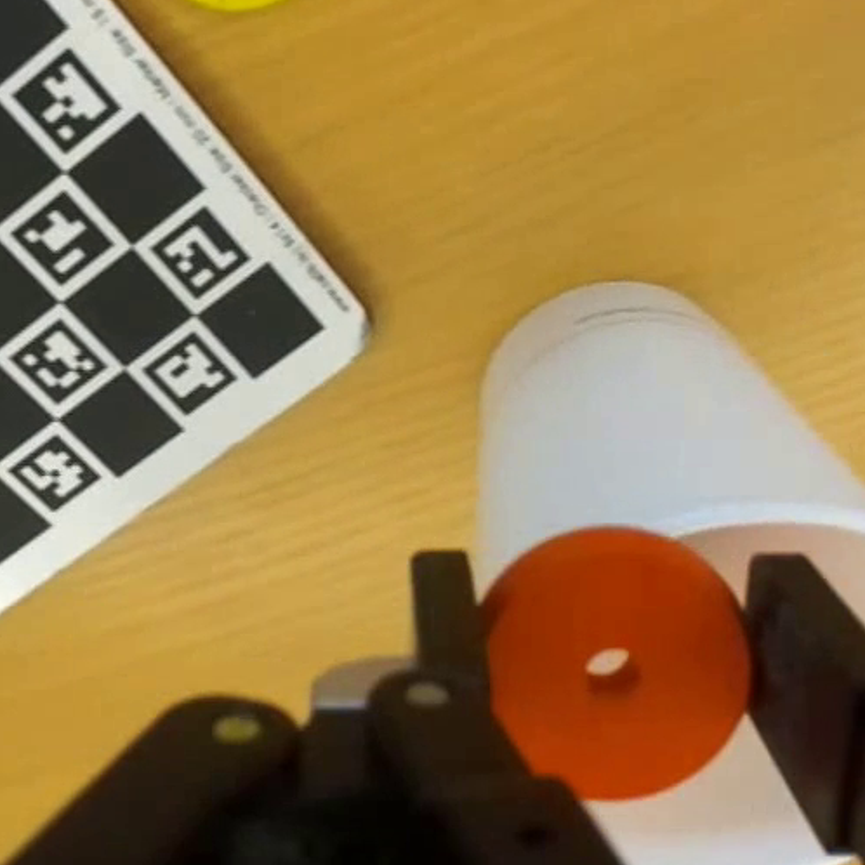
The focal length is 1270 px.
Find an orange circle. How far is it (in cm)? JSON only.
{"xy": [615, 620], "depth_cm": 16.4}
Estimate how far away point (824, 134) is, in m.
0.269
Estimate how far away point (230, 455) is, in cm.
30.6
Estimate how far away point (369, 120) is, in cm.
26.3
